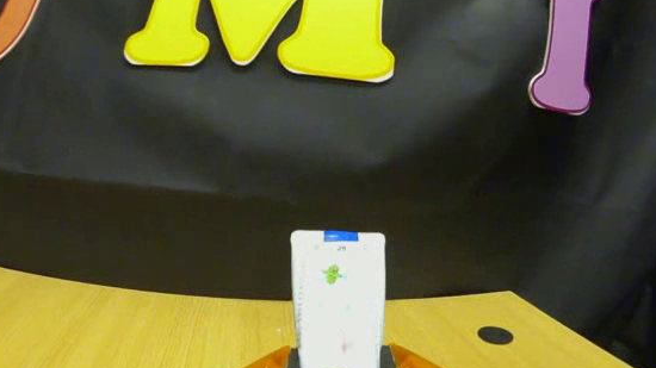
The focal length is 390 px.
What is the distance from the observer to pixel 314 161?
1.516ft

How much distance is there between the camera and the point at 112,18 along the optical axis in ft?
1.261

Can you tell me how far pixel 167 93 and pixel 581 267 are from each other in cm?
69.1

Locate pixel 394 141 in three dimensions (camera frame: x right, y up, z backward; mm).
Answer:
(84, 63, -479)

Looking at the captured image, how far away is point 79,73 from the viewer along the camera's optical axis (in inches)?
15.16

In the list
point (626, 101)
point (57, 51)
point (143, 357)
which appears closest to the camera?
point (143, 357)

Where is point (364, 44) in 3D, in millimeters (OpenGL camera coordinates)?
(45, 202, -455)

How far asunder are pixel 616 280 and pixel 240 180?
0.658 meters

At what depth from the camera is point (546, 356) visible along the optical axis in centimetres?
36.1

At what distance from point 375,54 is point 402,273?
345 mm

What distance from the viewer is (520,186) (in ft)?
1.707

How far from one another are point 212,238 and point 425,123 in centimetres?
32.0

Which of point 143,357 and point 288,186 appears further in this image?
point 288,186

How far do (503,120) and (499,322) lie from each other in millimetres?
323

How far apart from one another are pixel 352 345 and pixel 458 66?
1.547 ft

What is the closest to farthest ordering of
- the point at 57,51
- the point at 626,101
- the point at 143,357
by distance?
the point at 143,357
the point at 57,51
the point at 626,101

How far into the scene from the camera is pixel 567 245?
0.528 meters

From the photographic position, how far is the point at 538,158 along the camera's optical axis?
0.513 m

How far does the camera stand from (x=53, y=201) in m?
0.399

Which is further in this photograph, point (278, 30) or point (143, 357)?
point (278, 30)

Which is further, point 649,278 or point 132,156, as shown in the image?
point 649,278

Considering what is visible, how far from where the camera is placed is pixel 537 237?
53.1cm

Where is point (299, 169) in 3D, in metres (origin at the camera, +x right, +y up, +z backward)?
(-0.034, 0.020, -0.460)
